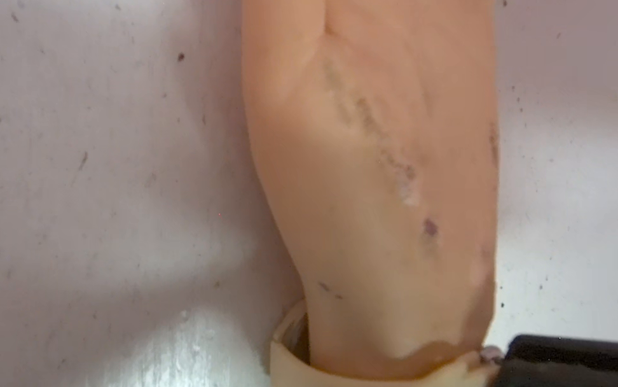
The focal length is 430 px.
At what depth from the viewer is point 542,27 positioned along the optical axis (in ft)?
0.705

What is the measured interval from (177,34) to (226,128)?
25 mm

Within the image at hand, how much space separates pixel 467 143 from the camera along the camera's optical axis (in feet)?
0.400

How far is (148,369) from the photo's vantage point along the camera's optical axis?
0.344 ft

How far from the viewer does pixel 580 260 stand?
26.0 cm

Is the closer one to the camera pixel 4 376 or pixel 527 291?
pixel 4 376

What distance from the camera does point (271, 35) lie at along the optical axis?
0.287ft

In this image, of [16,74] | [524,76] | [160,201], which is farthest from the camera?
[524,76]

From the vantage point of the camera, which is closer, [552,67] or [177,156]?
[177,156]

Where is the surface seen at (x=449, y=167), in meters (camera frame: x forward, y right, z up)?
(0.117, 0.032, 0.006)

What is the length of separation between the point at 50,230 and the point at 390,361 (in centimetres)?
8.8

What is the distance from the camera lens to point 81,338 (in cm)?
9.2

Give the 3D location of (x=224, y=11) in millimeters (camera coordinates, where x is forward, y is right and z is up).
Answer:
(106, -22, 43)

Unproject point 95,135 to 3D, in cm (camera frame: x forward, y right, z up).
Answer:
(8.9, -4.8, 1.3)

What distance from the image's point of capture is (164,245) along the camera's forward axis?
10.4 cm

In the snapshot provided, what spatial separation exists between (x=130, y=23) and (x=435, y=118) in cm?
7.5

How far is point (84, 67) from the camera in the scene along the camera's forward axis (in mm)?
85

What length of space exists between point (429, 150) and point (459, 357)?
2.01 inches

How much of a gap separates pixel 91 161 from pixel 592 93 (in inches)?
9.74

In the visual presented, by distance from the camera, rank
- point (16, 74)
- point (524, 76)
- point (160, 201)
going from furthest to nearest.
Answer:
point (524, 76) → point (160, 201) → point (16, 74)

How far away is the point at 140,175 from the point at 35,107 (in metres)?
0.027

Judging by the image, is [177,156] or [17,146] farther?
[177,156]

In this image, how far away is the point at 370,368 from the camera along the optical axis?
11.6 cm
